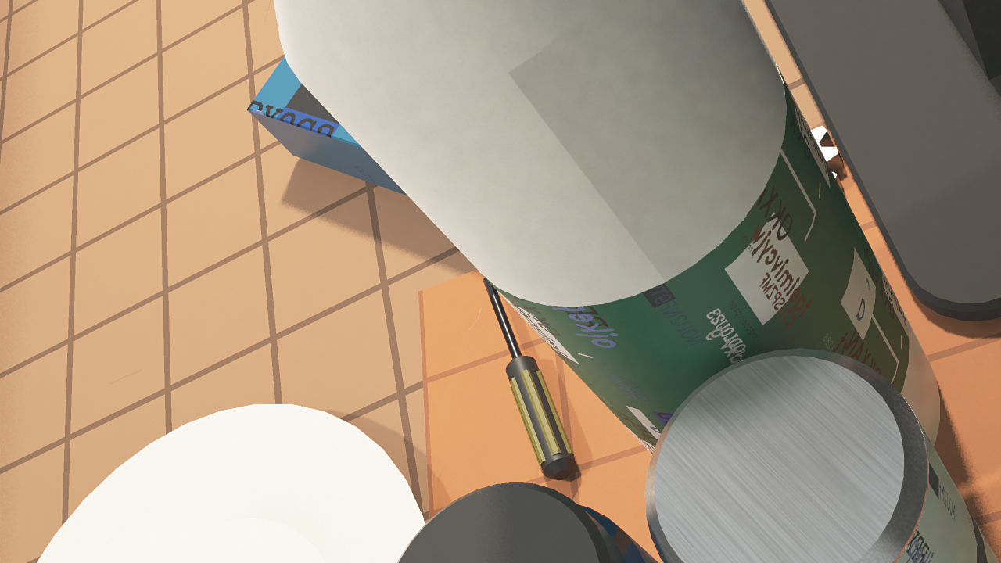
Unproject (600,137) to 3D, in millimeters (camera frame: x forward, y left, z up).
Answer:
(271, -20, 28)

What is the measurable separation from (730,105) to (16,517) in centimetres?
43.9

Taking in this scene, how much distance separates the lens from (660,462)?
0.325 metres

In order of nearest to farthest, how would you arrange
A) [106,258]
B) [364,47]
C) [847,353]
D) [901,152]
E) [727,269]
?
[364,47] < [727,269] < [847,353] < [901,152] < [106,258]

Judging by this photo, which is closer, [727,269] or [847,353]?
[727,269]

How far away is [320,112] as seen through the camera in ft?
1.933

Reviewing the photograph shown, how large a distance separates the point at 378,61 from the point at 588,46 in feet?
0.129

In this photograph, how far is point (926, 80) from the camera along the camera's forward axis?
483 mm

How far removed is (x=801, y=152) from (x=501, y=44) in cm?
10.4

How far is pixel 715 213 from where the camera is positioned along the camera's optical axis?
11.85 inches

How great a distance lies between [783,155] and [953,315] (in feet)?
0.506

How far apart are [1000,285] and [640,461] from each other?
0.428 ft

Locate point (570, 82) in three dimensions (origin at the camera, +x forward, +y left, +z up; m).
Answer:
(0.259, -0.013, 0.037)

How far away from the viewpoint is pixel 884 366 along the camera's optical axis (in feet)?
1.254

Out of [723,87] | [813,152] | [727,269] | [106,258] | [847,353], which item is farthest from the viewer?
[106,258]

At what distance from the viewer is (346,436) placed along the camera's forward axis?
1.711 feet

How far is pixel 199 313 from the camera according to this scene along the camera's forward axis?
623 millimetres

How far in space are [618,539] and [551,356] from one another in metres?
0.190

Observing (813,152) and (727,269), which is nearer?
(727,269)

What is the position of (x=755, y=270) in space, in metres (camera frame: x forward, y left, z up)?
(0.320, -0.059, 0.002)

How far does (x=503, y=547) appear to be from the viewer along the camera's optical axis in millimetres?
318

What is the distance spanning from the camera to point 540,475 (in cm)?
48.8
